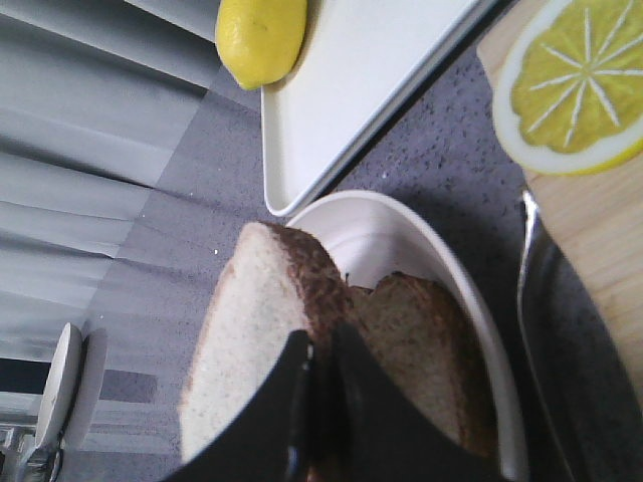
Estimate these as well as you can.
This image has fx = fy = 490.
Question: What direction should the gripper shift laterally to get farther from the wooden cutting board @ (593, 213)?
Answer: left

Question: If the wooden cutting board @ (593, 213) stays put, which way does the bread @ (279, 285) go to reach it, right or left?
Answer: right

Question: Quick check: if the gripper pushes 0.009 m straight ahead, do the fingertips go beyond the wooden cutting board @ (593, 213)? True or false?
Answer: false

